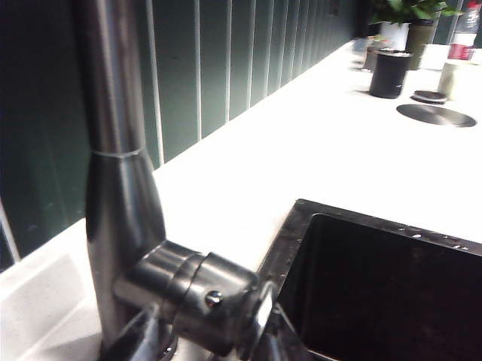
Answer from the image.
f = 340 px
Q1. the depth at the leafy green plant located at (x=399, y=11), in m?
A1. 1.419 m

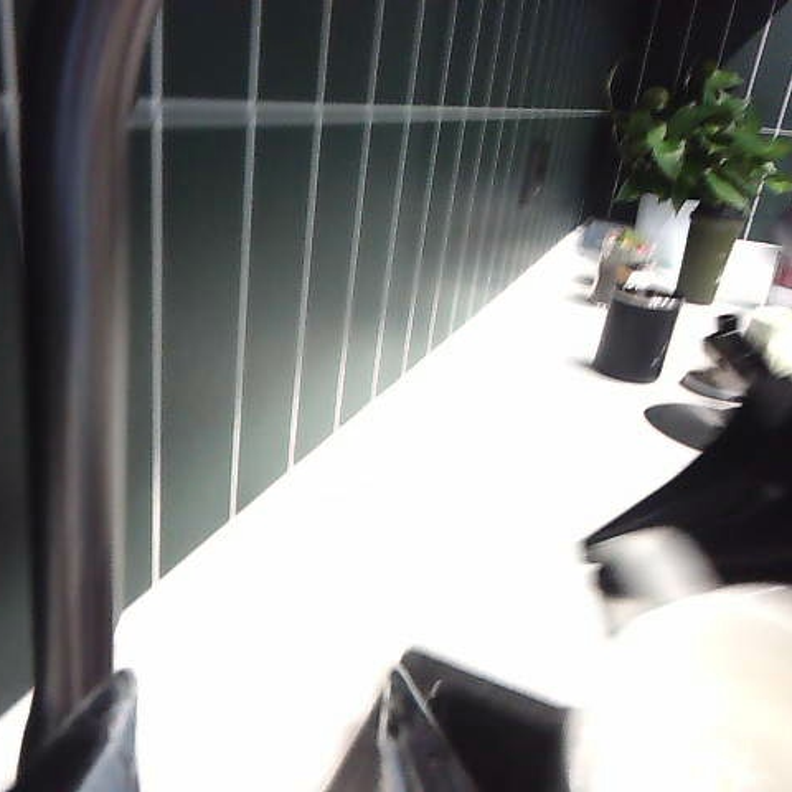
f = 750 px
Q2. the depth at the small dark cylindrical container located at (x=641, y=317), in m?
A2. 0.905 m

